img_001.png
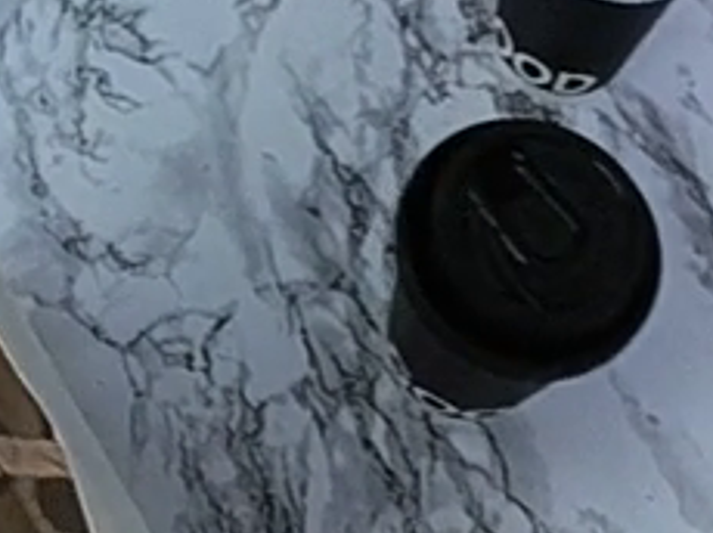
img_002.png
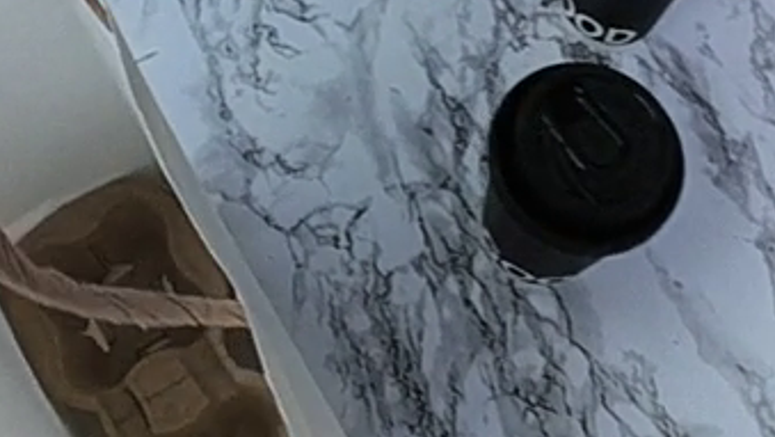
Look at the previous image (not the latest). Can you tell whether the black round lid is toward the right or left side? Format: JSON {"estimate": "right"}
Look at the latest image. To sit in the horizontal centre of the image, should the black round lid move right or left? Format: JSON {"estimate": "left"}
